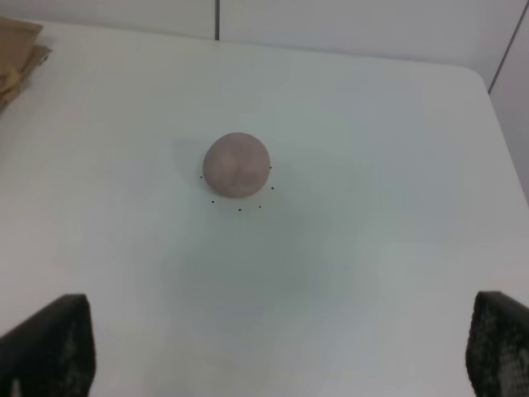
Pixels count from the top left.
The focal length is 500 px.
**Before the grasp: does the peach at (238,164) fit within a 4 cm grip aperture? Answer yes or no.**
No

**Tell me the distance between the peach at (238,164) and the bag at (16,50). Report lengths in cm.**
30.5 cm

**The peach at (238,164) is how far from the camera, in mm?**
479 mm

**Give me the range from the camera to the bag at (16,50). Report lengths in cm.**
57.6 cm

